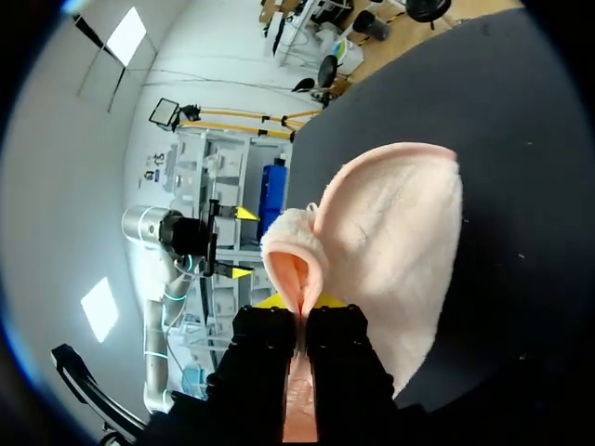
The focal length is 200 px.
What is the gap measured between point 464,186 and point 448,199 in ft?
0.095

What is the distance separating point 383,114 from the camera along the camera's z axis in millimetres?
229

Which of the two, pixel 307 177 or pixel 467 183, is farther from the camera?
pixel 307 177

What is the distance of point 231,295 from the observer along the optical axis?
190.8 cm

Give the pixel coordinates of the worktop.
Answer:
(520, 140)

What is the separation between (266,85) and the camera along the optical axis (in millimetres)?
1910

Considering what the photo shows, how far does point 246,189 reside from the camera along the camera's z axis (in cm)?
210.3

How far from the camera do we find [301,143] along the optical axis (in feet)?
1.957

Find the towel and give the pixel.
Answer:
(400, 233)

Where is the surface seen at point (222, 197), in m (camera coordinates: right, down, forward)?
(-0.712, -0.213, 1.647)

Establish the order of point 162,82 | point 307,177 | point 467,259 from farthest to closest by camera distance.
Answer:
point 162,82 > point 307,177 > point 467,259

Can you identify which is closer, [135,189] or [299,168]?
[299,168]

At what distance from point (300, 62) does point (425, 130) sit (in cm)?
242.7

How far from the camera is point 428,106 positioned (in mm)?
155

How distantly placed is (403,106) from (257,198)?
2069 mm

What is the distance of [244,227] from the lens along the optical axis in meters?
2.081

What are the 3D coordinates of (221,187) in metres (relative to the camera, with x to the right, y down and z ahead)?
(-0.717, -0.303, 1.628)

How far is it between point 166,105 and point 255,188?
132.0 cm

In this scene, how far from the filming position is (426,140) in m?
0.166
